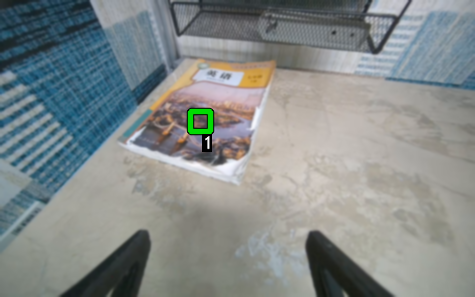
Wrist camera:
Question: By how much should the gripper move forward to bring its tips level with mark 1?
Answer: 17.0 centimeters

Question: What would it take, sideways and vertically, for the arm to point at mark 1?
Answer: Left by 4.3 centimeters and up by 0.6 centimeters

